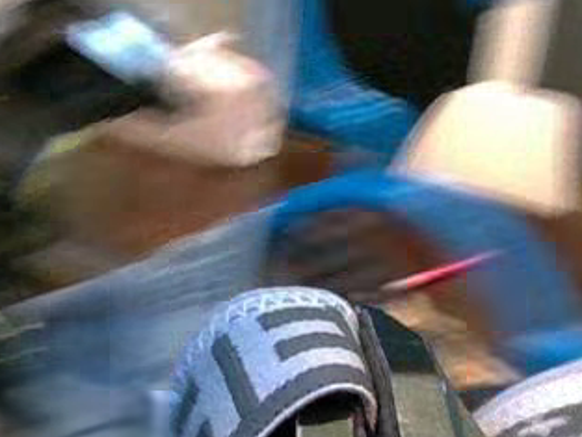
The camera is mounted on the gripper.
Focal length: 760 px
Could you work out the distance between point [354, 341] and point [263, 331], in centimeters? Around 1.1 cm
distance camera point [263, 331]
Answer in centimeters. Around 9.1 cm
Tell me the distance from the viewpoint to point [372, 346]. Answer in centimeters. Around 8.7 cm
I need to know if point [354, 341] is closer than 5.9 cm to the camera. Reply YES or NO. NO
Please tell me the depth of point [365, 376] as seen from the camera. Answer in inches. Around 3.2 in
